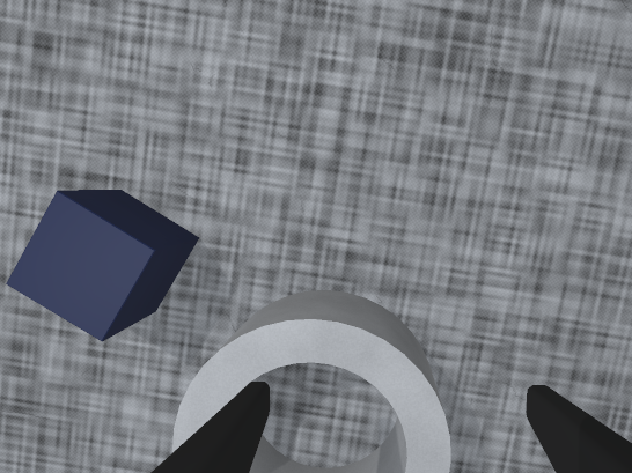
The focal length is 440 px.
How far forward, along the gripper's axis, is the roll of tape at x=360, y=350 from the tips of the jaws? 0.034m.
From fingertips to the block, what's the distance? 0.126m.
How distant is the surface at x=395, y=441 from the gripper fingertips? 0.087m.
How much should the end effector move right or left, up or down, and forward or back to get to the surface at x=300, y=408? Left: 0.044m, down: 0.049m and forward: 0.081m.
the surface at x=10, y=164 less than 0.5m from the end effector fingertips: Yep.
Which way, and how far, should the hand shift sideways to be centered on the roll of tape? Left: 0.012m.
